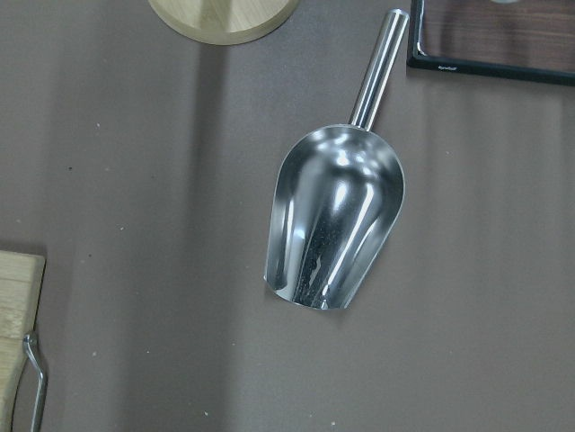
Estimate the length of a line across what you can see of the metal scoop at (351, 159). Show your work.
Physical span ≈ 8.3 cm
Edges: (305, 136), (404, 185)
Apparent span = √((404 − 305)² + (185 − 136)²) = 110 px
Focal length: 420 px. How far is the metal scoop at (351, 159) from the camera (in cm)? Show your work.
Distance = focal length × physical span / apparent span = 420 × 8.3 / 110 = 31.7 cm
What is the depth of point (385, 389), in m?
0.342
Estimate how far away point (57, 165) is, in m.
0.351
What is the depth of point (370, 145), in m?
0.313
